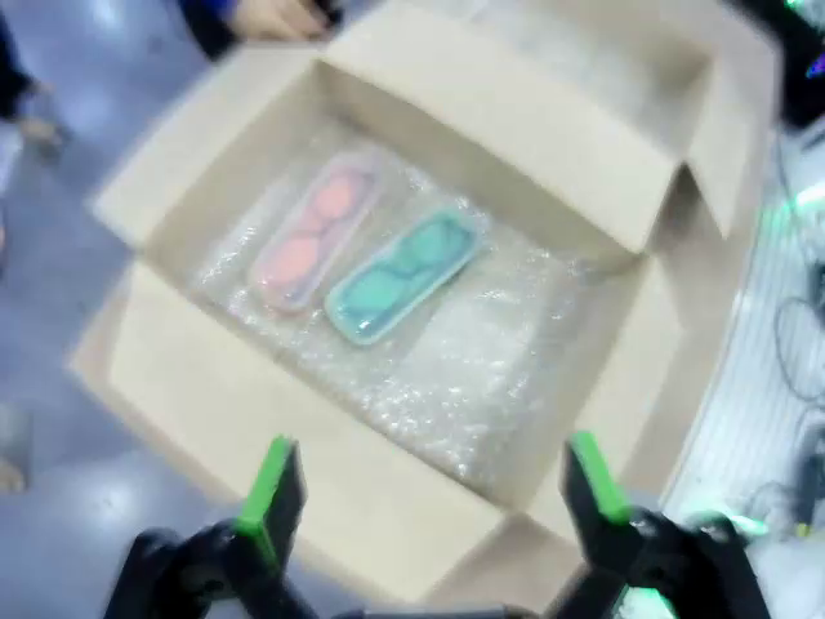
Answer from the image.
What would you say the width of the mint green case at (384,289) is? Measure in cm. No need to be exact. 6 centimeters.
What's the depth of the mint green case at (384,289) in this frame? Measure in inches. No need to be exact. 17 inches.
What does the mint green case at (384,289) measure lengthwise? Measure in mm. 171 millimeters.
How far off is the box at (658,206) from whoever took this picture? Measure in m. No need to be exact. 0.42 meters.
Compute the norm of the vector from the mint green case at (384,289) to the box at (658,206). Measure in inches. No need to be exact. 11 inches.
